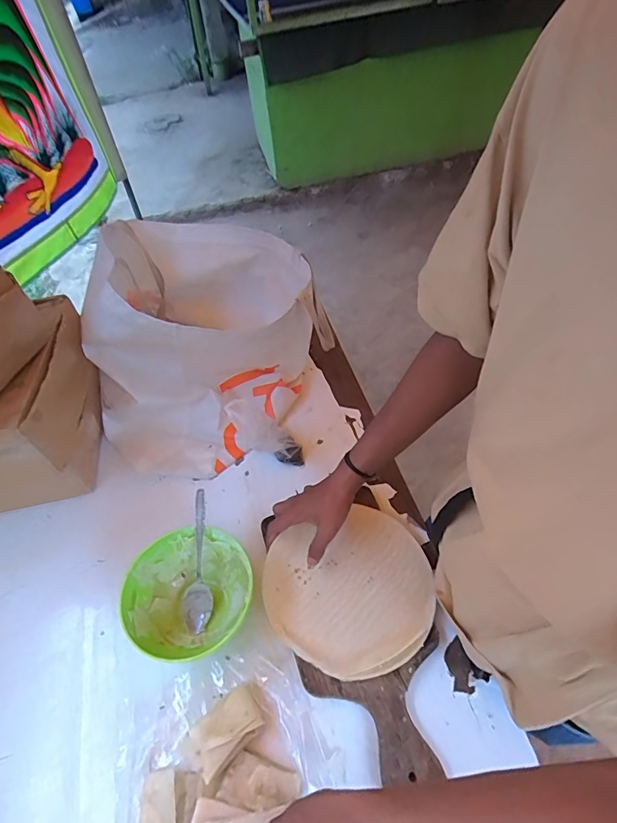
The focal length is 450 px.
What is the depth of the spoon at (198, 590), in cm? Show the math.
Opposite edges: (197, 489), (197, 635)
Actual size across the view: about 18.4 cm
Size in pixels = 635 - 489 = 146 px
Depth = focal length * actual size / size in pixels = 450 * 18.4 / 146 = 56.7 cm
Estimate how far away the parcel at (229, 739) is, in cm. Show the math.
Opposite edges: (259, 693), (194, 766)
Actual size across the view: about 10.4 cm
Size in pixels = sqrt((259 - 194)^2 + (766 - 693)^2) = 98 px
Depth = focal length * actual size / size in pixels = 450 * 10.4 / 98 = 47.8 cm
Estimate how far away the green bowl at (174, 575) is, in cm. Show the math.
Opposite edges: (187, 526), (187, 661)
Actual size across the view: about 16.4 cm
Size in pixels = 661 - 526 = 135 px
Depth = focal length * actual size / size in pixels = 450 * 16.4 / 135 = 54.7 cm
